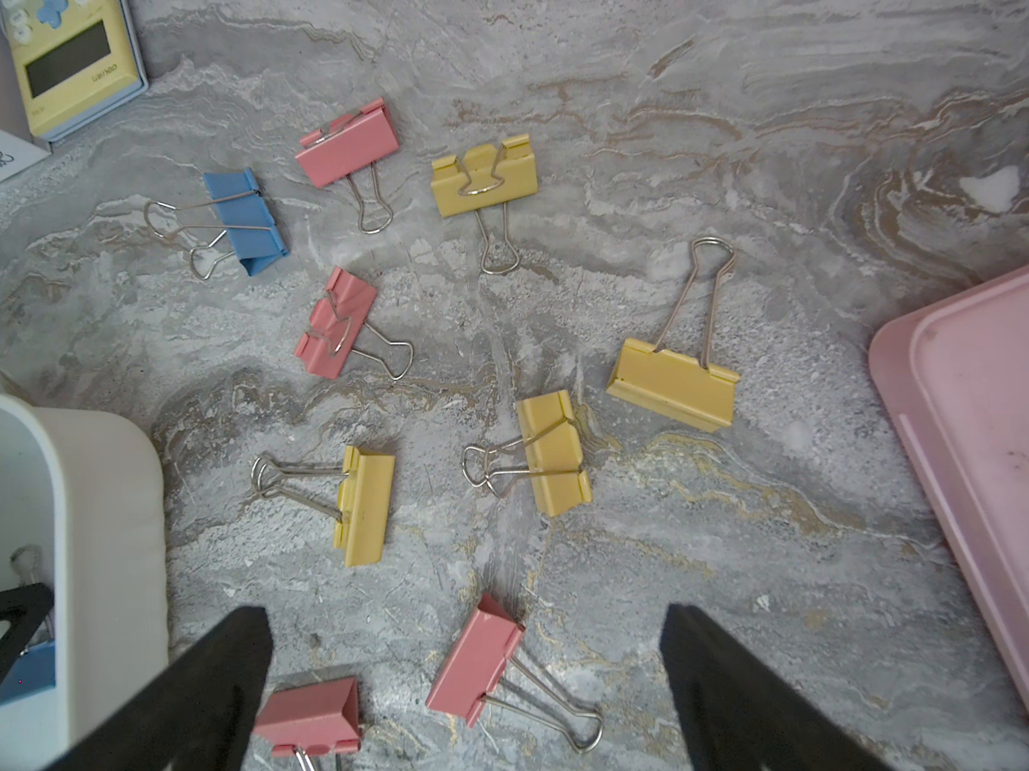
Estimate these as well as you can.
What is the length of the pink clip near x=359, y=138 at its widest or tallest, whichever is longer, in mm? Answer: 51
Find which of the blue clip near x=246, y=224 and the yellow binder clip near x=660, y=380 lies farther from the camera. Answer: blue clip
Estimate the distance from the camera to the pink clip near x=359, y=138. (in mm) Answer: 223
